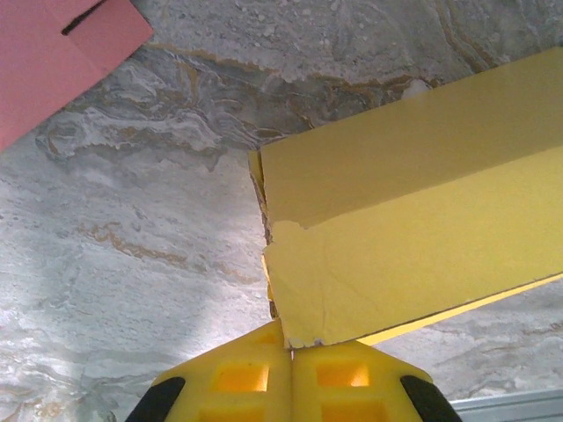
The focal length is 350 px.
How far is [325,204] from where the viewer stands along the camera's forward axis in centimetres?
9.9

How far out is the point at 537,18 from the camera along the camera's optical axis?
19.9 cm

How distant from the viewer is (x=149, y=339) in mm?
266

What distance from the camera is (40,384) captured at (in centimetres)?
27.3

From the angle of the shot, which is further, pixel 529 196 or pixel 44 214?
pixel 44 214

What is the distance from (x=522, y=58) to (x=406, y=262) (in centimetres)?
19.5

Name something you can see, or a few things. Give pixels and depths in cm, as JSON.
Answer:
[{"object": "pink sheet", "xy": [53, 44], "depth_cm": 16.3}]

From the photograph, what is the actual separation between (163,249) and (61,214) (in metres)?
0.07

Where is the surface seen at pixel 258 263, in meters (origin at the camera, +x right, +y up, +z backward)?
(-0.020, -0.037, -0.248)

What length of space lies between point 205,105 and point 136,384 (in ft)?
0.77

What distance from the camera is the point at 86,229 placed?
0.22 metres

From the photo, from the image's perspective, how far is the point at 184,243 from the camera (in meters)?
0.23

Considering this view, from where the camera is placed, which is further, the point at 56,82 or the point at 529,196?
the point at 56,82

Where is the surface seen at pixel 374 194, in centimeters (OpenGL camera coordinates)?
(2.5, 0.5, -9.8)

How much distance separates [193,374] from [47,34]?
176 mm

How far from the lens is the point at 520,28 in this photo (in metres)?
0.20

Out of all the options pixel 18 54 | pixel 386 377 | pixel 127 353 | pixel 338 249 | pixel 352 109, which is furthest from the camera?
pixel 127 353

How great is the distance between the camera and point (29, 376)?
268 millimetres
